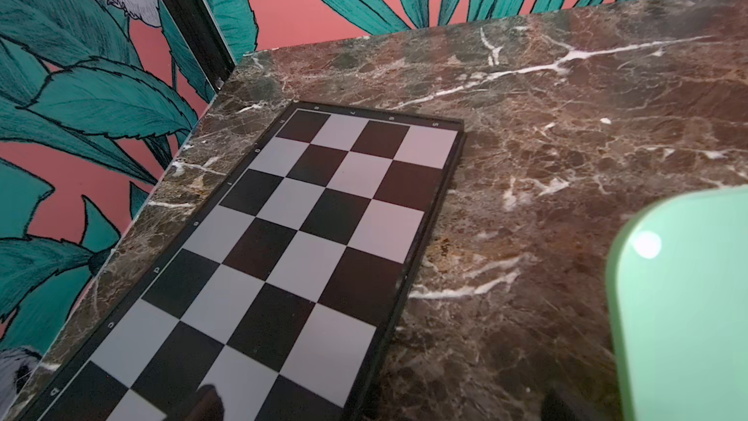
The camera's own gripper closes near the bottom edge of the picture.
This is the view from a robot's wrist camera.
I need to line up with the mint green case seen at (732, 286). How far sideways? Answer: Looks like 10.0 centimetres to the right.
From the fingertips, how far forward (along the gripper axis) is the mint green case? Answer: Still 1.2 centimetres.
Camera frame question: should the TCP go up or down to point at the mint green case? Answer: The answer is up.
